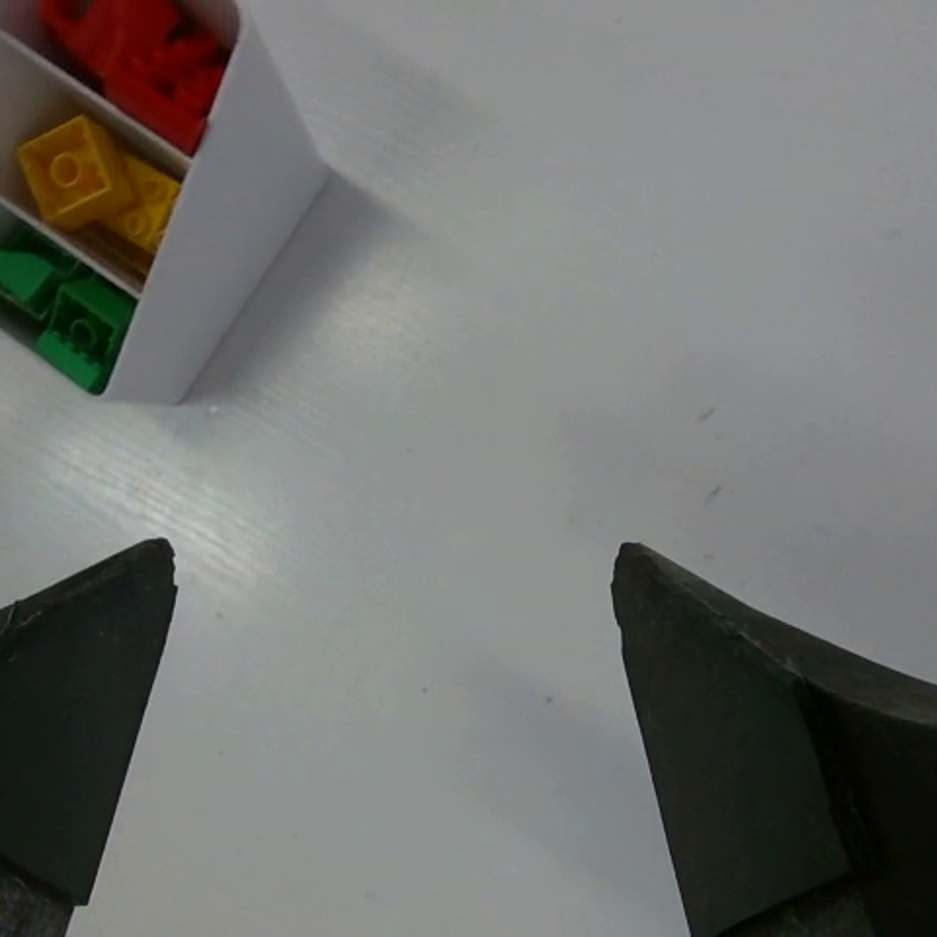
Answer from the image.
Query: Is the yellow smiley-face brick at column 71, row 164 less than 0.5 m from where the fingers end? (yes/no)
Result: Yes
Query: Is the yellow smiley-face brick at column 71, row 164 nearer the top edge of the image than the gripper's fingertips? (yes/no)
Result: Yes
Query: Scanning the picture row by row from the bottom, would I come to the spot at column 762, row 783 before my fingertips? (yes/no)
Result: Yes
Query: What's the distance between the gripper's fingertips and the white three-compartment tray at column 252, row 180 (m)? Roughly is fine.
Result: About 0.21 m
